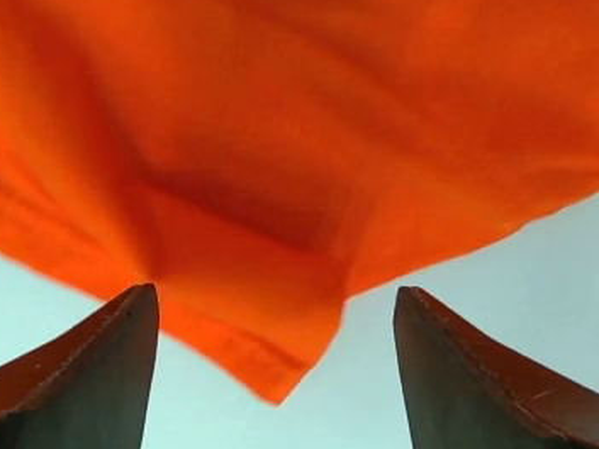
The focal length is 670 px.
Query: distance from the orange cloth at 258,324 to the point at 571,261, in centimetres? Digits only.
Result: 9.7
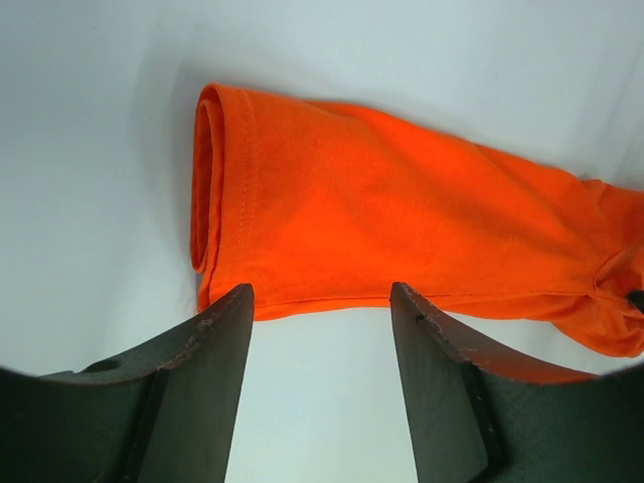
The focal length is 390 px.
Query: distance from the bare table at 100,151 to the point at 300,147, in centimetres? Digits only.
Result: 10.0
